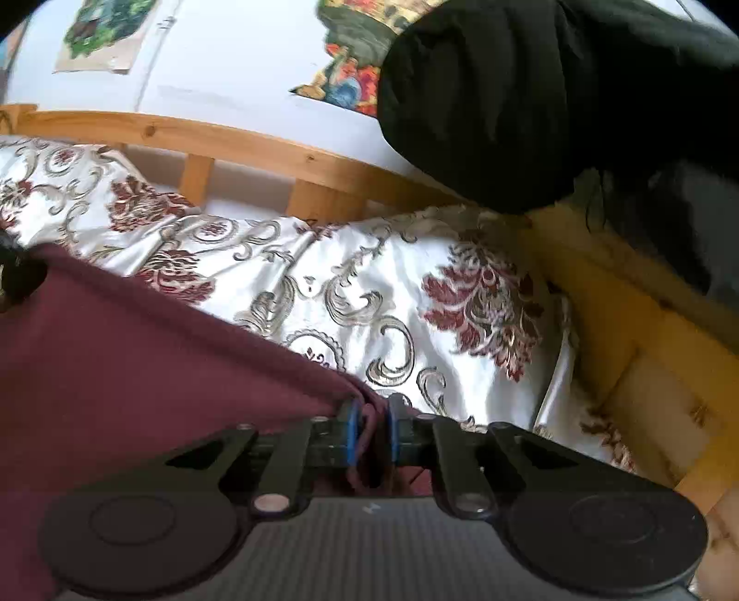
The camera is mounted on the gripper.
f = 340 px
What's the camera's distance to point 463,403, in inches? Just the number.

10.3

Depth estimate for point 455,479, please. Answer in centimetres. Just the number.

6.2

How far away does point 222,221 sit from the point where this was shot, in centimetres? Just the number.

44.3

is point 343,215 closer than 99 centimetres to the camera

Yes.

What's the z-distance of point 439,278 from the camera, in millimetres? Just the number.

350

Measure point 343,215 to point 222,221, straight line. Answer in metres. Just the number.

0.185

